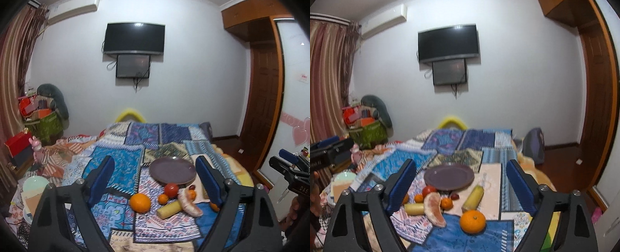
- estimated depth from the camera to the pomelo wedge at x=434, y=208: 0.29 m
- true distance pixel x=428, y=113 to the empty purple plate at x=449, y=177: 1.24 m
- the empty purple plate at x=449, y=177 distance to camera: 0.47 m
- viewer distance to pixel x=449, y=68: 1.35 m
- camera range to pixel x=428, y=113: 1.59 m
